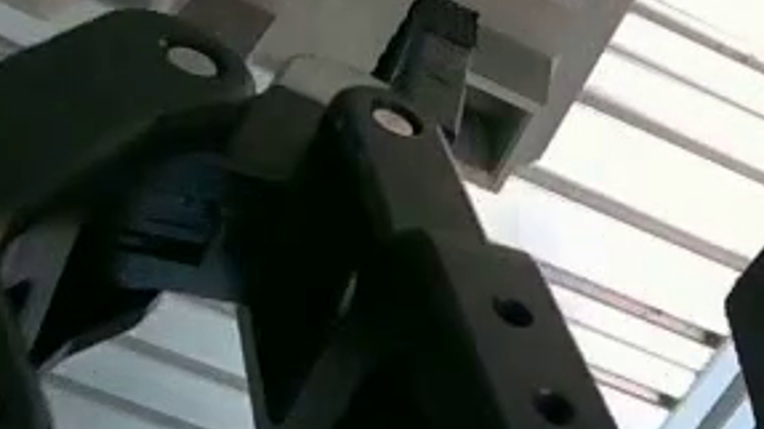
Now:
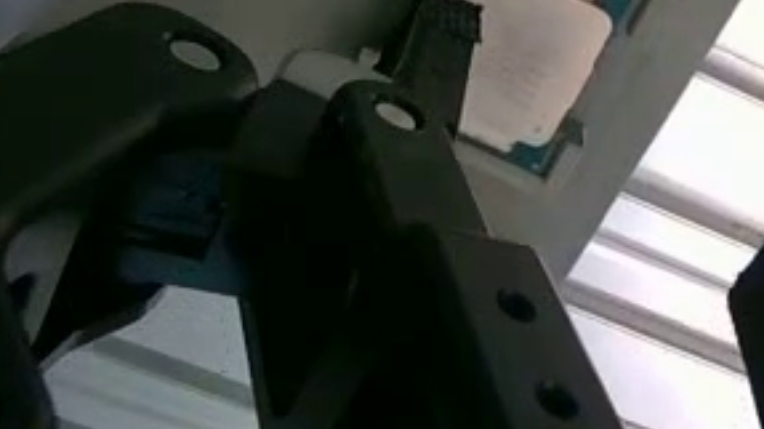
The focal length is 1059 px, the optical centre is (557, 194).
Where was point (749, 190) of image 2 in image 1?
[728, 11]
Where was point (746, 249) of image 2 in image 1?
[726, 60]
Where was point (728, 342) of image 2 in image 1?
[712, 140]
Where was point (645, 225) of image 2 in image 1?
[648, 39]
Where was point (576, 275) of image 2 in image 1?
[594, 81]
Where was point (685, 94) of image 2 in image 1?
out of view
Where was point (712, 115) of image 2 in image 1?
out of view
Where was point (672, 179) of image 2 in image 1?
[668, 2]
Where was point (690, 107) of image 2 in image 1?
out of view
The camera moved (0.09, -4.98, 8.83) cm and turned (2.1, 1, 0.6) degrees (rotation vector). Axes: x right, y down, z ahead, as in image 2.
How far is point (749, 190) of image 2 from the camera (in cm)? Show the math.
In image 1: (728, 11)
Lens distortion: small
Corrected for the turn = (728, 11) rotated by (-2.1, -1, -0.6) degrees = (706, 50)
Disparity in y = 50 − 190 = -140 px
Pixels from centre = 50 − 194 = -144 px
Depth = (focal length × move down − pixels from centre × move ahead) ÷ disparity = (1059 × (-4.98) − (-144) × 8.83) ÷ (-140) = (-5273.82 − (-1271.52)) ÷ (-140) = -4002.3 ÷ (-140) = 28.6 cm
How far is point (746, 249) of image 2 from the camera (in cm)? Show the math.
In image 1: (726, 60)
Lens distortion: small
Corrected for the turn = (726, 60) rotated by (-2.1, -1, -0.6) degrees = (705, 98)
Disparity in y = 98 − 249 = -151 px
Pixels from centre = 98 − 194 = -96 px
Depth = (focal length × move down − pixels from centre × move ahead) ÷ disparity = (1059 × (-4.98) − (-96) × 8.83) ÷ (-151) = (-5273.82 − (-847.68)) ÷ (-151) = -4426.14 ÷ (-151) = 29.3 cm
